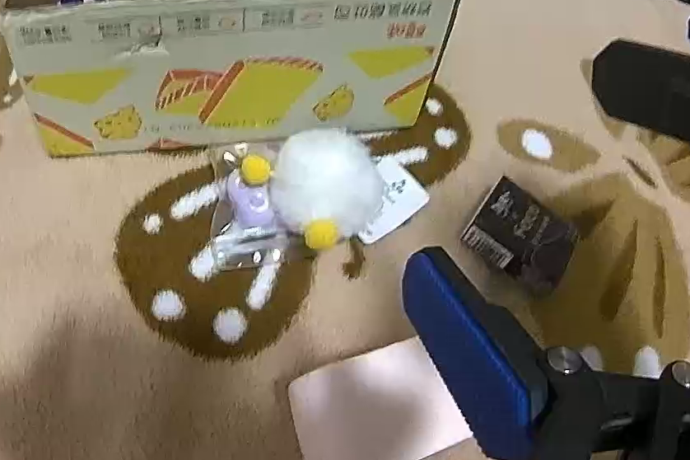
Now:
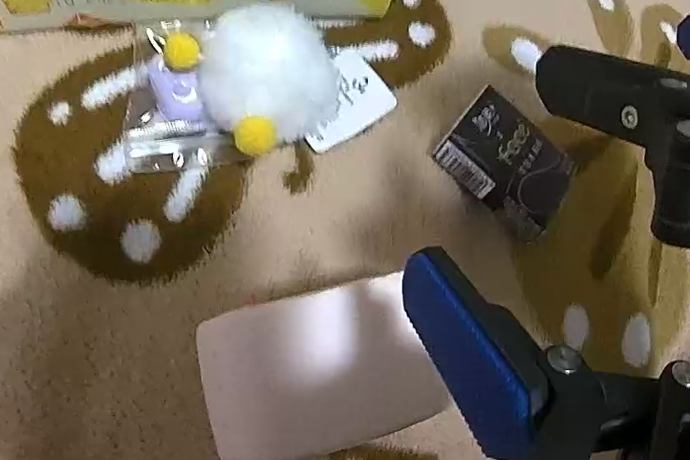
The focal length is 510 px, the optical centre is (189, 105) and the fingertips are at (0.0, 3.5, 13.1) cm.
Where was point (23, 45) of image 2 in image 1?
[112, 165]
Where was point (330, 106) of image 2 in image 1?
[376, 206]
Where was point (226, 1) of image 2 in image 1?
[287, 124]
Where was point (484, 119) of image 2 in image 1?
[501, 204]
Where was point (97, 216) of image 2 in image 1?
[193, 307]
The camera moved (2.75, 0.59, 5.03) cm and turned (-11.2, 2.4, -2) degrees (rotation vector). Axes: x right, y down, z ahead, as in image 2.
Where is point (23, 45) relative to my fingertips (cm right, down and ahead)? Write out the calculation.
Same point in image 1: (112, 165)
Lens distortion: too large to triangulate
Estimated depth ≈ 26.0 cm
Right of the camera ≈ -8.9 cm
Down from the camera ≈ -3.2 cm
Offset = (right, down, depth) - fingertips = (-8.9, -3.2, 26.0) - (0.0, 3.5, 13.1) = (-8.9, -6.7, 12.9) cm
Is that point where the fingertips would close? no
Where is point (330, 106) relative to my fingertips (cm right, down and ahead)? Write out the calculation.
Same point in image 1: (376, 206)
Lens distortion: too large to triangulate
Estimated depth ≈ 21.4 cm
Right of the camera ≈ 6.1 cm
Down from the camera ≈ 0.0 cm
Offset = (right, down, depth) - fingertips = (6.1, 0.0, 21.4) - (0.0, 3.5, 13.1) = (6.1, -3.5, 8.3) cm
Is that point where the fingertips would close? no
